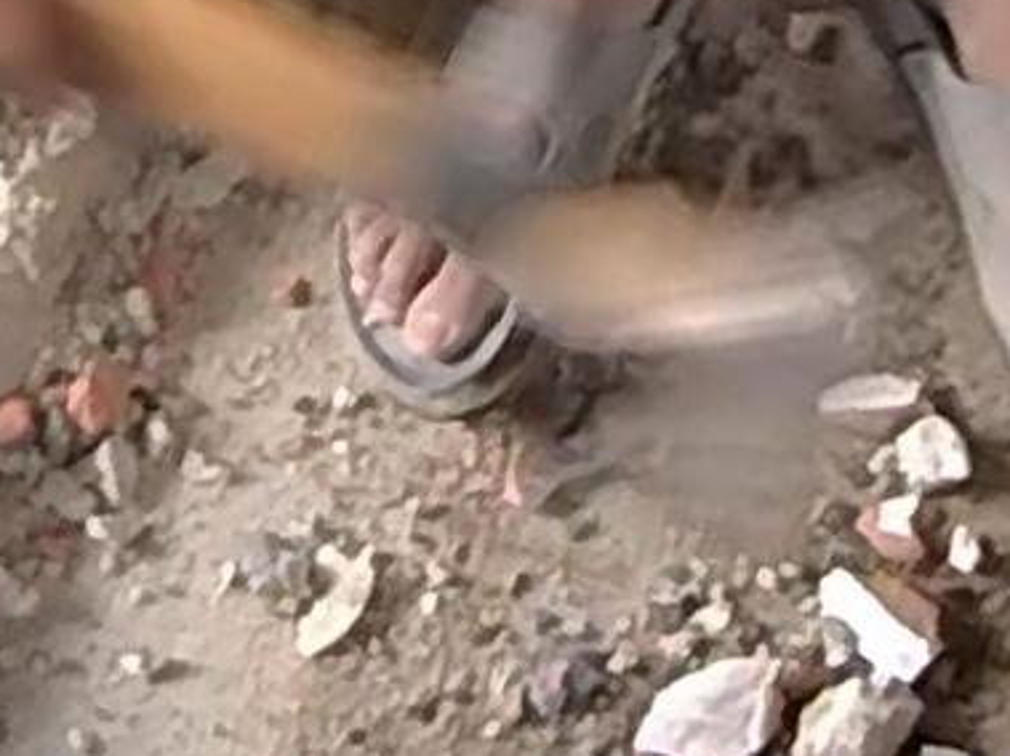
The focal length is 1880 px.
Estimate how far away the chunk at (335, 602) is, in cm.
75.5
